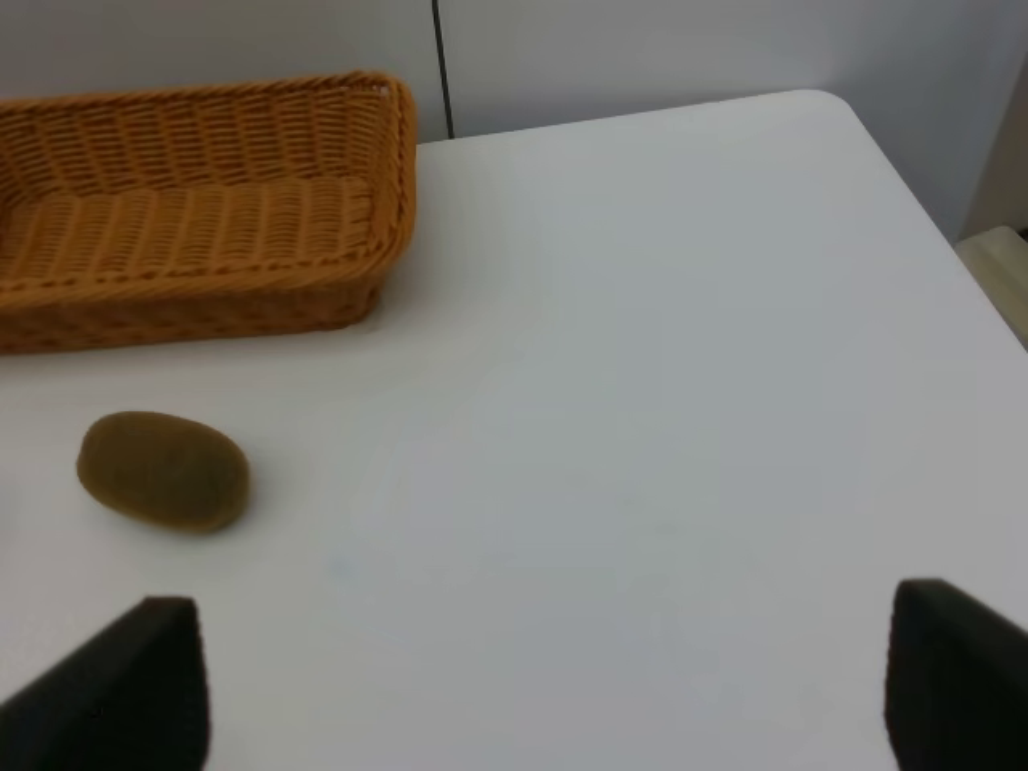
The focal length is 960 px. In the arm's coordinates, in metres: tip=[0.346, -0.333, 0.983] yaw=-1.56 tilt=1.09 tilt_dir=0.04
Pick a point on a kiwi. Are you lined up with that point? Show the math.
Kiwi: at (163, 469)
Where the gripper would land, going straight down: below the image
Offset right in the image: about -0.170 m
Offset up in the image: about 0.198 m
Image right, in the arm's axes = (cos(yaw), sin(yaw)) = (cos(-1.56), sin(-1.56)) = (0.011, -1.000)
Image up, in the arm's axes = (-sin(yaw), cos(yaw)) = (1.000, 0.011)
Move = offset right * image right + offset up * image up = -0.170 * (0.011, -1.000) + 0.198 * (1.000, 0.011) = (0.196, 0.172) m
New position = tip + move = (0.346, -0.333) + (0.196, 0.172) = (0.542, -0.161) m
Distance to move = sqrt(0.196^2 + 0.172^2) = 0.261 m
Lined up (within 0.02 m)? 0.261 >= 0.02, so no
